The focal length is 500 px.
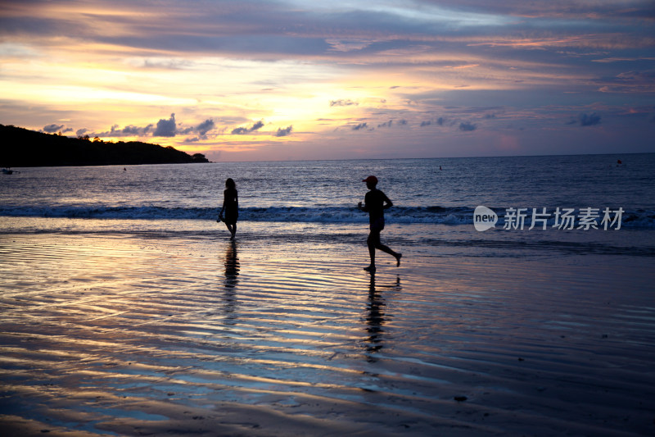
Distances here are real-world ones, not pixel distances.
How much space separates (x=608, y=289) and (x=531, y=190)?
38681 mm

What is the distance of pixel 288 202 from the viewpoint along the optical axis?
120 feet

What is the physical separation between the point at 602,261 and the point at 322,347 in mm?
8863

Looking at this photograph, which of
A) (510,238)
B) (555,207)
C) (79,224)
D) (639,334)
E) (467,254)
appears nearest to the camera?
(639,334)

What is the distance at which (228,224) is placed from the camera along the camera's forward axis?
16.2 m

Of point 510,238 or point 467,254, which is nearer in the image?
point 467,254

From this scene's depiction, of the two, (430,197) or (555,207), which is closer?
(555,207)

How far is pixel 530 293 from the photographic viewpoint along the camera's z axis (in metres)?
7.95

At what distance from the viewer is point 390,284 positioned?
8.77 metres

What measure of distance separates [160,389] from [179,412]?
0.51 m

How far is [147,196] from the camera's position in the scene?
44344mm

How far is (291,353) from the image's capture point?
15.7 feet

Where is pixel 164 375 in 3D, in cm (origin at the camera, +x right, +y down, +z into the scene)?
(-137, 133, 422)

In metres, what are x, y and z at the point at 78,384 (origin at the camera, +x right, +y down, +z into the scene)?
(-2.02, 1.34, 4.05)

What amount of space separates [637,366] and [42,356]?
550cm

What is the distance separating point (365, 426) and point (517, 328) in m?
3.22

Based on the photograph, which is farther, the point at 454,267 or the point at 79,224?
the point at 79,224

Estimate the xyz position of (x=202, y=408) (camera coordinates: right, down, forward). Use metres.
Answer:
(-0.89, 1.35, 3.54)

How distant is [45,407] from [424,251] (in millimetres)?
10789

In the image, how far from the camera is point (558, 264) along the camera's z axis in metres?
11.0

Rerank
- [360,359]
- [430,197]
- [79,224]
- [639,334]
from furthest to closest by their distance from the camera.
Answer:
[430,197], [79,224], [639,334], [360,359]

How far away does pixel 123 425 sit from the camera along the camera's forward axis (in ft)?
10.9

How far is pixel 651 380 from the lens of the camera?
4.15 m
